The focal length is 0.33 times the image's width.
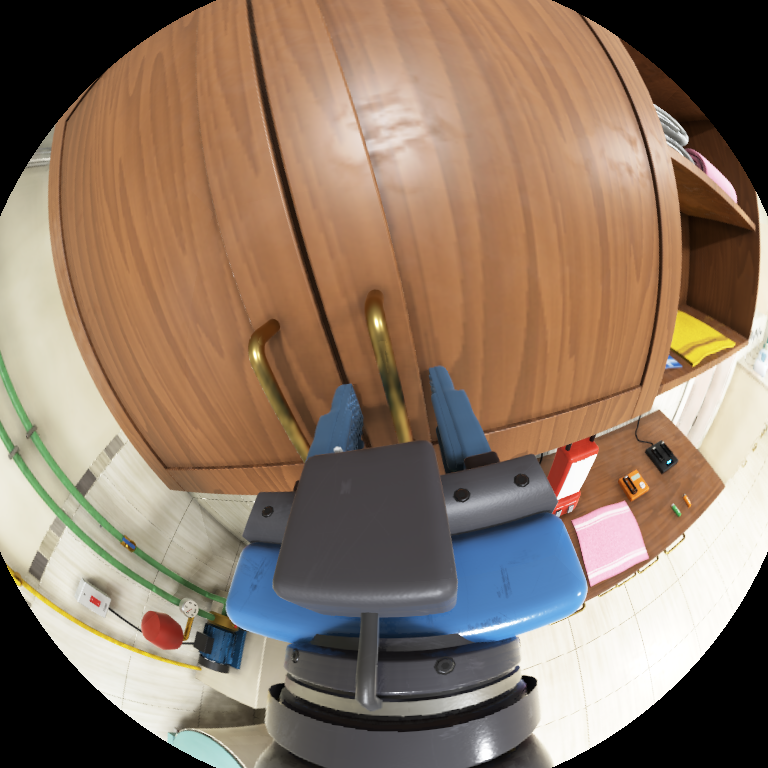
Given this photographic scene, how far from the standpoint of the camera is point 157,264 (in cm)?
12.7

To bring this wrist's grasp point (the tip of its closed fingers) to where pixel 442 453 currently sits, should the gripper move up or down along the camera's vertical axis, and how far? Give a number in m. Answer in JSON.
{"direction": "down", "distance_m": 0.028}

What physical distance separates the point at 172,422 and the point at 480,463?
11.68 inches

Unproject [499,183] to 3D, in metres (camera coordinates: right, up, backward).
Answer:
(0.071, 0.123, -0.109)

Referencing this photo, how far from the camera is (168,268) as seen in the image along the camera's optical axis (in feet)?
0.426

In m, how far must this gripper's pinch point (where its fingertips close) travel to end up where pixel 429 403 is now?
0.044

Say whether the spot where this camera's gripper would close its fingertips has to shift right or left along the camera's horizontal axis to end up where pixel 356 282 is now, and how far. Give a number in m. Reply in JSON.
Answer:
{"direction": "left", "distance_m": 0.023}

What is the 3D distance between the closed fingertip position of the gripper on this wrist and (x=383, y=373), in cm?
3.1

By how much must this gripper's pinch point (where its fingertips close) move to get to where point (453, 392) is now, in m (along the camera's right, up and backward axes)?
(0.027, 0.002, 0.038)

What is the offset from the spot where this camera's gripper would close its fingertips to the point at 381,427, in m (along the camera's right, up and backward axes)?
(-0.008, -0.028, -0.039)

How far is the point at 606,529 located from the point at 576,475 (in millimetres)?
233

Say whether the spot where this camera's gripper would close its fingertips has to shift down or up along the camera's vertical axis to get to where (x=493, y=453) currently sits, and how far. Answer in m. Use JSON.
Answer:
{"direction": "down", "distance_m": 0.018}

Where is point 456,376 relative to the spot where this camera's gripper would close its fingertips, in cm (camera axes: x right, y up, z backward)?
(4.6, 1.2, -2.1)

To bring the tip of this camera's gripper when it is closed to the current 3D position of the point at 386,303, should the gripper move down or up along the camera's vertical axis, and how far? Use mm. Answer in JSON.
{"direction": "up", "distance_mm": 55}

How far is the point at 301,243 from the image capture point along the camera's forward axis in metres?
0.135

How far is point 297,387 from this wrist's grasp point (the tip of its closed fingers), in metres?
0.073

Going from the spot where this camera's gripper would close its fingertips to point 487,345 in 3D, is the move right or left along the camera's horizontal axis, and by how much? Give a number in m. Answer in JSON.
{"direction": "right", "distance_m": 0.066}

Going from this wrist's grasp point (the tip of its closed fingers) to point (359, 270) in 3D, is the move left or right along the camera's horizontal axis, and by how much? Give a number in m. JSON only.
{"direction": "left", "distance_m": 0.021}

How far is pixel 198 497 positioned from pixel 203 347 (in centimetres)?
113.8

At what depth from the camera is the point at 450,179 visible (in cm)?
11.1
